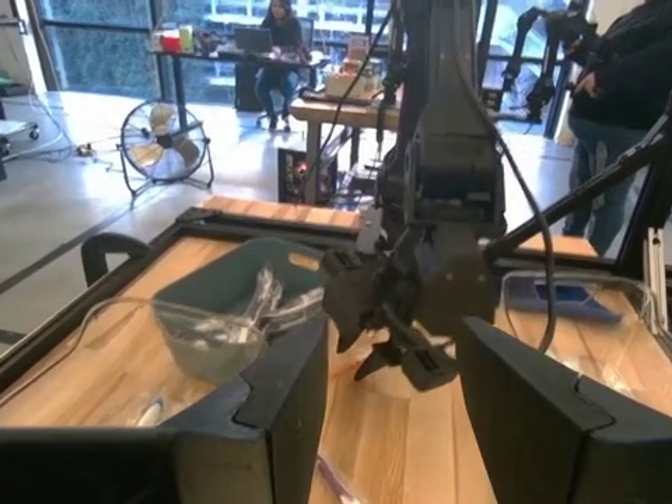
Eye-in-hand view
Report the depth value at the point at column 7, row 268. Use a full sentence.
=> The range from the camera to the point at column 7, row 268 is 92.5 inches.
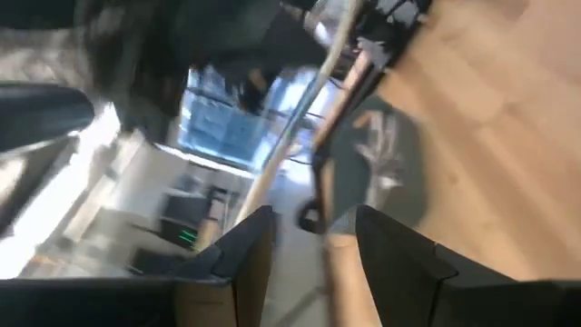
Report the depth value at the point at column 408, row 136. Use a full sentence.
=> The range from the camera to the point at column 408, row 136 is 17.6 inches.
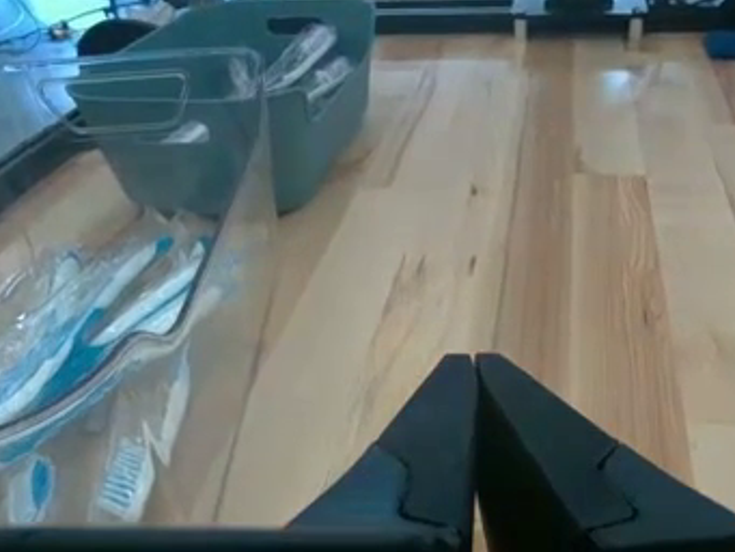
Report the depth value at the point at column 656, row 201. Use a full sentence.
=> The range from the camera to the point at column 656, row 201 is 15.5 inches.
